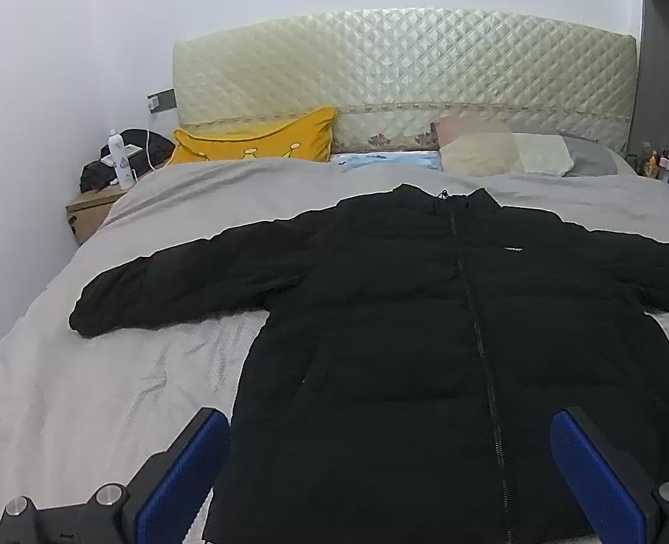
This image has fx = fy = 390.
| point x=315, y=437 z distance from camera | 36.8 cm |
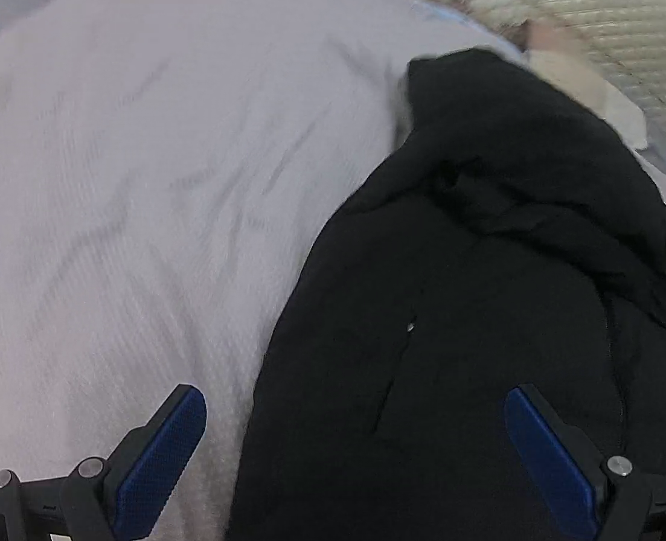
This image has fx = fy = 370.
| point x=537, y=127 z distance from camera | 29.1 cm |
